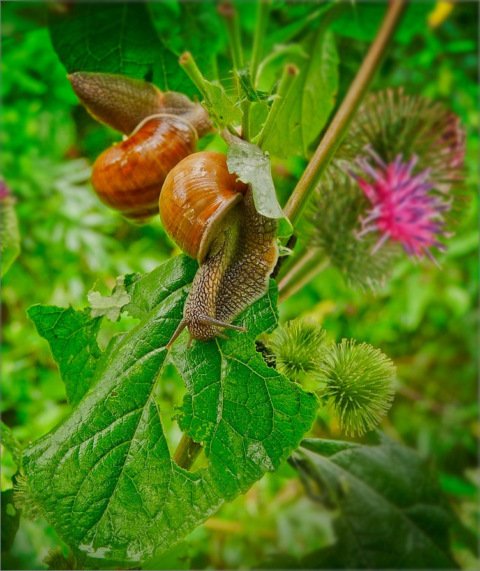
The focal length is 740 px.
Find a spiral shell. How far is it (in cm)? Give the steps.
Position in the image: (198, 200)
Edge pixels: (184, 250), (214, 152)
Size in pixels = √((214 - 184)² + (250 - 152)²) = 102 px
Real size ≈ 3.5 cm
Depth = focal length × real size / size in pixels = 740 × 3.5 / 102 = 25.4 cm
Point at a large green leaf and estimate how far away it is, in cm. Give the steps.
Position in the image: (130, 443)
Edge pixels: (59, 532), (276, 323)
Size in pixels = √((276 - 59)² + (532 - 323)²) = 301 px
Real size ≈ 10.4 cm
Depth = focal length × real size / size in pixels = 740 × 10.4 / 301 = 25.6 cm
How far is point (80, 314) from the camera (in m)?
0.283
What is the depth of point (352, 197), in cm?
34.2
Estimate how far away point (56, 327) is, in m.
0.282
